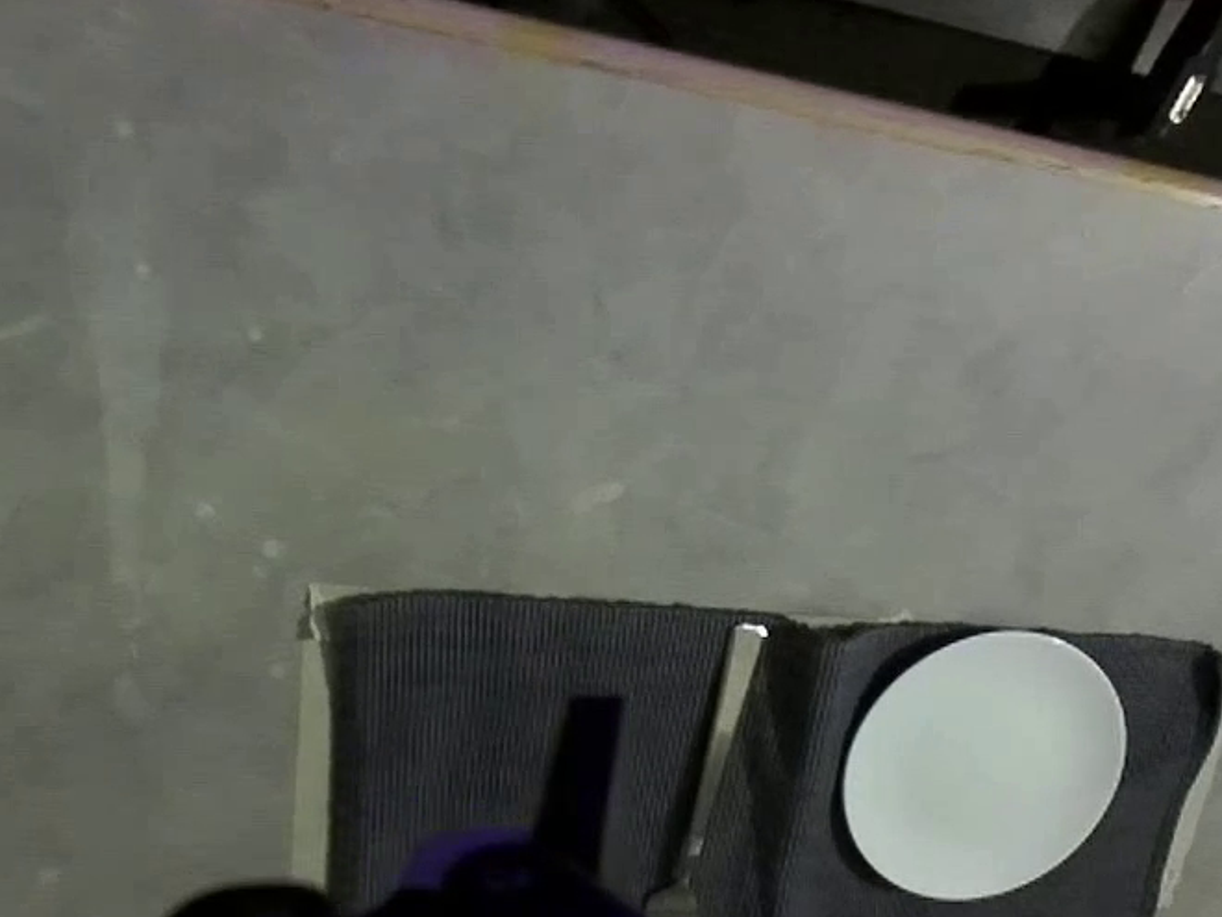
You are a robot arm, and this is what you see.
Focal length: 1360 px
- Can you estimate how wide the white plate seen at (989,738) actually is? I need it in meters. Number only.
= 0.141
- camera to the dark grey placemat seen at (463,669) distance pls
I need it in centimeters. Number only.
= 56.5
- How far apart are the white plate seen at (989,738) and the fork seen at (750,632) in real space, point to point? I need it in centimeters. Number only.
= 13.1
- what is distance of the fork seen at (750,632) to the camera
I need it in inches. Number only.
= 23.4
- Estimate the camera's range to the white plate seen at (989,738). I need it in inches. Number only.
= 25.1
